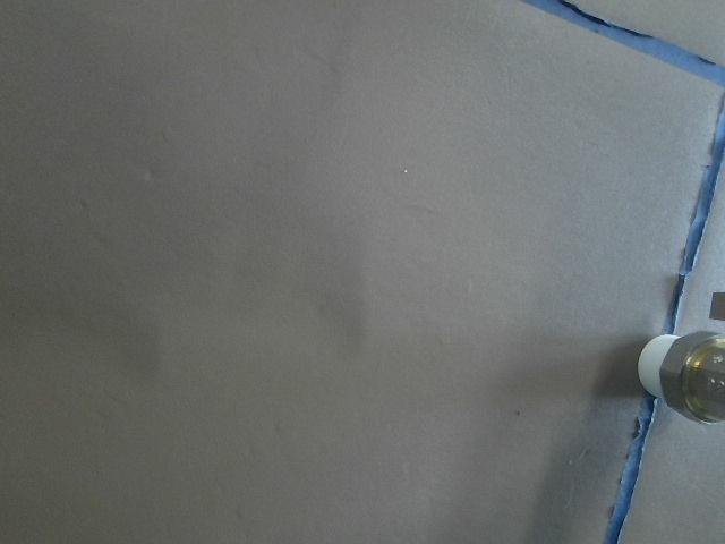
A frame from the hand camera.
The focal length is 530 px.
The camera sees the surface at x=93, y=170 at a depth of 218 mm.
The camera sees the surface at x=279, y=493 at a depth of 235 mm.
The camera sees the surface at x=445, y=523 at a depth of 249 mm.
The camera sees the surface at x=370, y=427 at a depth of 242 mm.
